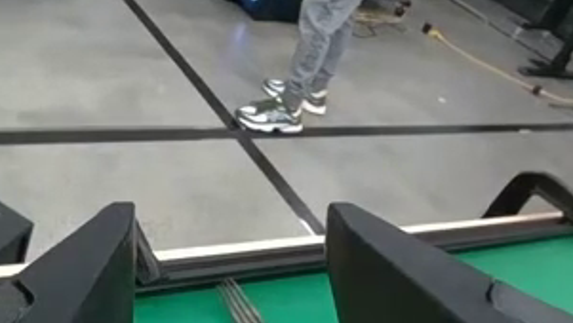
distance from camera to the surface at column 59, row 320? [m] Roughly 0.063 metres
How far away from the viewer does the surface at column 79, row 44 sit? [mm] Roughly 2508 millimetres
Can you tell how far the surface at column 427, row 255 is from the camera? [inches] Roughly 3.5 inches
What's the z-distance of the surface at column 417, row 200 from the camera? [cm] Roughly 250.1 centimetres
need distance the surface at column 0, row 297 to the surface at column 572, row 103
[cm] Roughly 454.3 centimetres
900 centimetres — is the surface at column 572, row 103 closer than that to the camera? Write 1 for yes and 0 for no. 1
